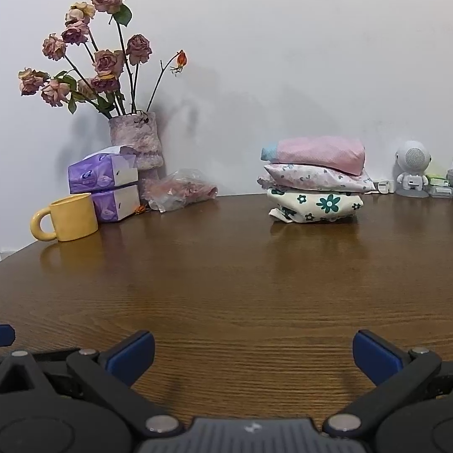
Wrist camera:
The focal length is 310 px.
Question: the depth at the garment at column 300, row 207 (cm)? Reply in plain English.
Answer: The camera is separated from the garment at column 300, row 207 by 47.4 centimetres.

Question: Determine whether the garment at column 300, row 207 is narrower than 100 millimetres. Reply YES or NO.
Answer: YES

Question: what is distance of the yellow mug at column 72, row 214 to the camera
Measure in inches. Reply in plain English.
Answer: Along the camera's viewing axis, the yellow mug at column 72, row 214 is 20.5 inches out.

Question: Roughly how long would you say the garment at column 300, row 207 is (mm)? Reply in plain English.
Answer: Judging from the image, the garment at column 300, row 207 is about 126 millimetres long.

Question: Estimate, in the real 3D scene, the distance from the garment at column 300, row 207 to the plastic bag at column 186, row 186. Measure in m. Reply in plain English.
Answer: The segment joining the garment at column 300, row 207 and the plastic bag at column 186, row 186 has a length of 0.316 metres.

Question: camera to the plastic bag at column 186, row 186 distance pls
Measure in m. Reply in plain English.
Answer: The camera is separated from the plastic bag at column 186, row 186 by 0.681 metres.

